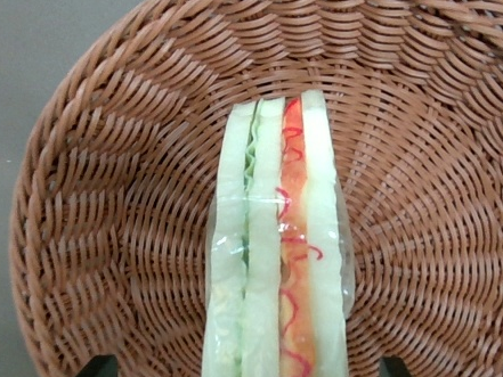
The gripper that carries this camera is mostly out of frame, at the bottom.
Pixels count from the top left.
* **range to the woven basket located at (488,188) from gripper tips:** 16 centimeters
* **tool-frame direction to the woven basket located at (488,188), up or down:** up
